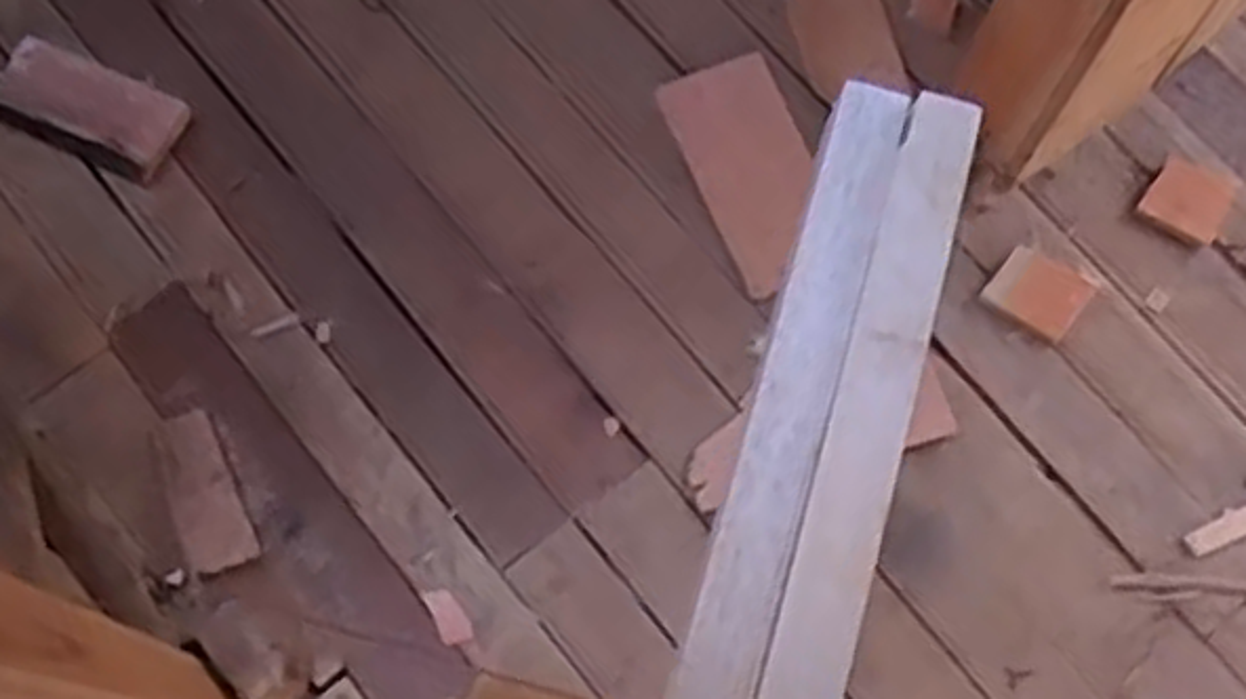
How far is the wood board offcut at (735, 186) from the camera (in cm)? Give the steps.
Edges: (678, 78), (778, 287)
Real span ~ 22.7 cm
Span in the image = sqrt((778 - 678)**2 + (287 - 78)**2) = 232 px
Focal length ~ 1320 px
Distance from the camera = focal length * real span / span in the image = 1320 * 22.7 / 232 = 129.2 cm
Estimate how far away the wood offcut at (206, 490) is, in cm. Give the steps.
Edges: (172, 417), (228, 569)
Real span ~ 14.4 cm
Span in the image = sqrt((228 - 172)**2 + (569 - 417)**2) = 162 px
Distance from the camera = focal length * real span / span in the image = 1320 * 14.4 / 162 = 117.3 cm
